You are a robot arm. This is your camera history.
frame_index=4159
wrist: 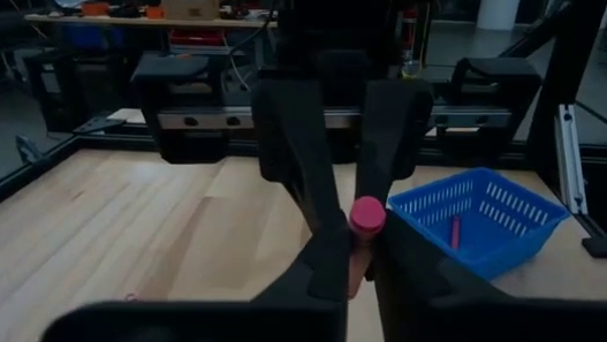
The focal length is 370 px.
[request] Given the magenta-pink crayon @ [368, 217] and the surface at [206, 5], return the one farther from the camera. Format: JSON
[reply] {"estimate": "surface at [206, 5]"}
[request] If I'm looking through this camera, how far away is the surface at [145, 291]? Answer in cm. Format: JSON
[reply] {"estimate_cm": 35.7}
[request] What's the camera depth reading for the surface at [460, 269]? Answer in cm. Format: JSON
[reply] {"estimate_cm": 6.9}
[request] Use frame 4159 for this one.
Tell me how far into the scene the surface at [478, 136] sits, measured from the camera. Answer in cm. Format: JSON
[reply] {"estimate_cm": 19.6}
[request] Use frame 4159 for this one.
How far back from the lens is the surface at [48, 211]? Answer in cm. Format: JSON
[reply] {"estimate_cm": 47.0}
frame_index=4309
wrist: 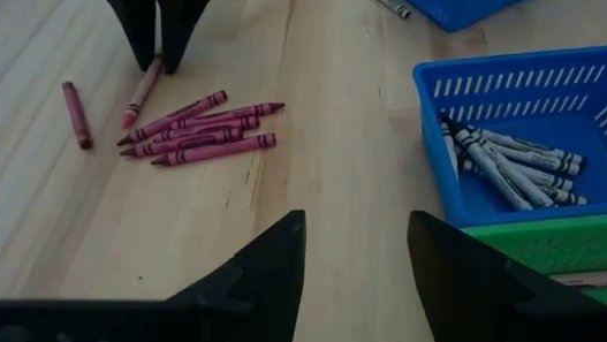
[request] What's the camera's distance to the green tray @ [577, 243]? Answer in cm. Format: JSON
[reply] {"estimate_cm": 17.8}
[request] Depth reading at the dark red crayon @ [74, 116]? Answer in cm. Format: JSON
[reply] {"estimate_cm": 31.1}
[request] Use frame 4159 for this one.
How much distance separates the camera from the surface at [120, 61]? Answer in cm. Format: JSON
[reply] {"estimate_cm": 267.7}
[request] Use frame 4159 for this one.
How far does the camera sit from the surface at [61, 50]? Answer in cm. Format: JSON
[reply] {"estimate_cm": 266.4}
